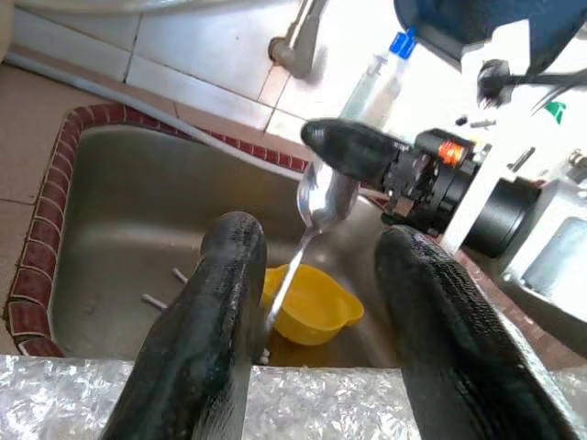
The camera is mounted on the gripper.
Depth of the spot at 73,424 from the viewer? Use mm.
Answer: 102
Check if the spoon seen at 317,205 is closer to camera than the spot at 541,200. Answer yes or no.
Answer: No
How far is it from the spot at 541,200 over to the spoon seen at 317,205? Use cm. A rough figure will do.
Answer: 12
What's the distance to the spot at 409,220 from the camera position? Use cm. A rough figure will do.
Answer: 23
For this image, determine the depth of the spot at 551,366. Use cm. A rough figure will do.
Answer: 37
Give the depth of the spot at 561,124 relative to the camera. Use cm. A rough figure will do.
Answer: 68
